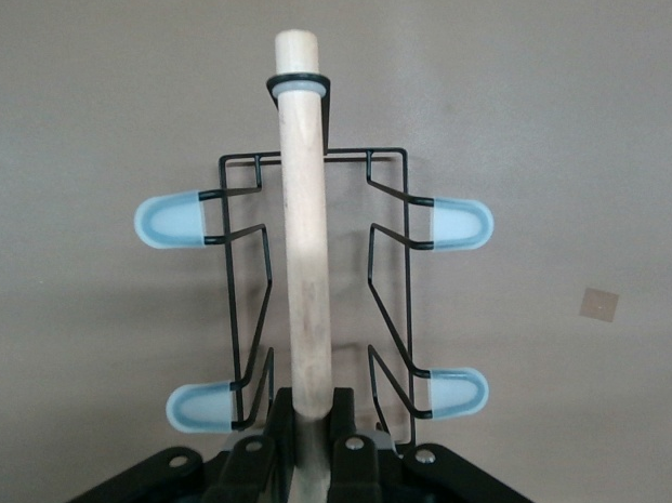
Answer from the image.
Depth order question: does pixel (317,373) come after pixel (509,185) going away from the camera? nope
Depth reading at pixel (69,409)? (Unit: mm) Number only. 324
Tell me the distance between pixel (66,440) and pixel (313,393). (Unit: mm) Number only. 294
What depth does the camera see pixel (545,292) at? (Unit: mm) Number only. 335
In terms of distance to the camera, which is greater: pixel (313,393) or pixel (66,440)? pixel (66,440)
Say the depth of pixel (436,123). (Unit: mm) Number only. 323
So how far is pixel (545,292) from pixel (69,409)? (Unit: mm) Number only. 386
